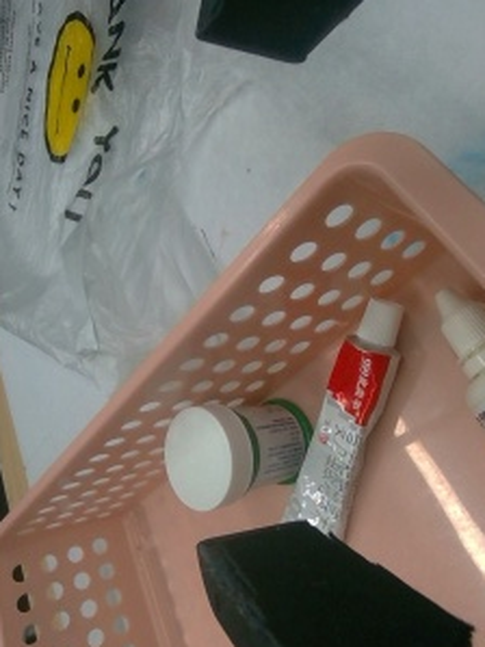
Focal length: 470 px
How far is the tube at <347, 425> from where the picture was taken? about 184 mm
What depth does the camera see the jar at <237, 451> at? about 176 mm
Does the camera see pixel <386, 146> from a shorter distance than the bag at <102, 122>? yes
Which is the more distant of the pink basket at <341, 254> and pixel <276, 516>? pixel <276, 516>
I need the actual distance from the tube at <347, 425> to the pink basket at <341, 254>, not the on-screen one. about 71 mm
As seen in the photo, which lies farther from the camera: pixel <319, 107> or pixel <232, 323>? pixel <319, 107>
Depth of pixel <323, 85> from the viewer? about 221 mm
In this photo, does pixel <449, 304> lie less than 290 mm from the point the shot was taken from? yes
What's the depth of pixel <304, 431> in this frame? about 210 mm
